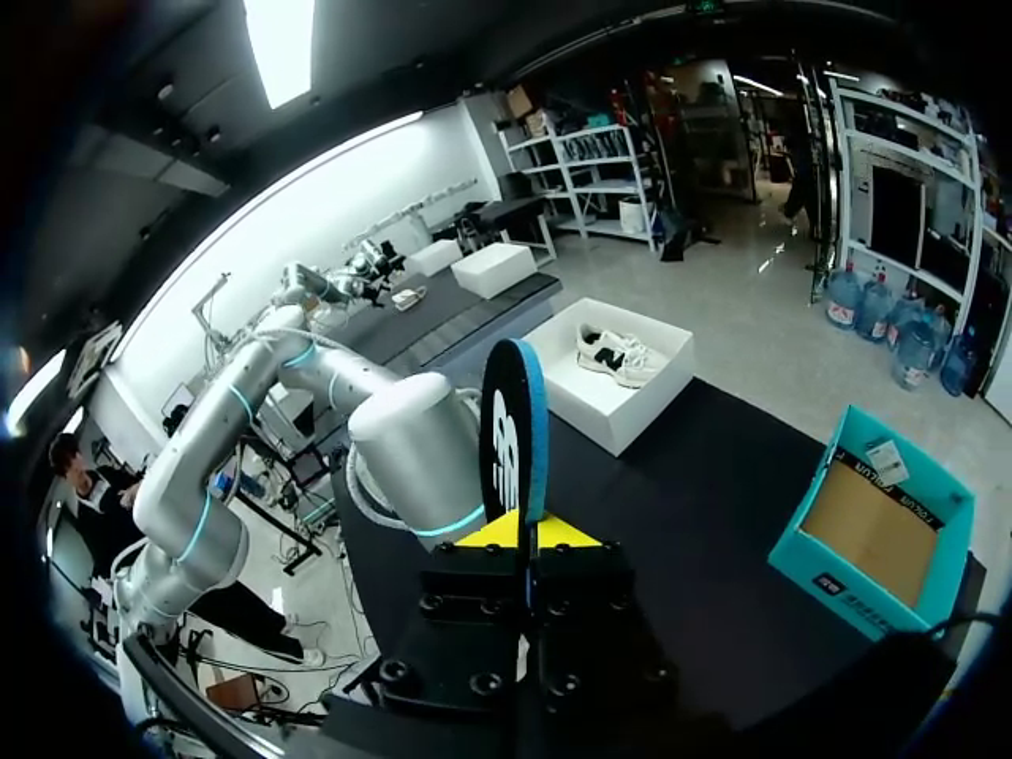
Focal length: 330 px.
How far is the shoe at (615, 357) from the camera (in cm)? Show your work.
Real span: about 10.8 cm
Edge pixels: (609, 372), (626, 335)
Span in the image = sqrt((626 - 609)^2 + (372 - 335)^2) = 41 px
Distance from the camera = focal length * real span / span in the image = 330 * 10.8 / 41 = 86.9 cm
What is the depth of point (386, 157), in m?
3.37
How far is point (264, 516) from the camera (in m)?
1.34
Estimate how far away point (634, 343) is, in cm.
81.4
